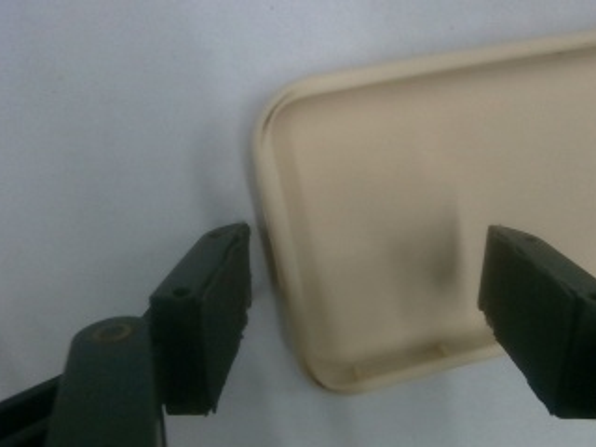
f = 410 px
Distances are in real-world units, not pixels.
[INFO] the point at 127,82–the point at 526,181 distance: 10.9 centimetres
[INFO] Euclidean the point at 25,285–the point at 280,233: 6.7 centimetres
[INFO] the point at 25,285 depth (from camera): 10.9 centimetres
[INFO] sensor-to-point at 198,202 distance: 10.8 centimetres
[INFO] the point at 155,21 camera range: 9.6 centimetres
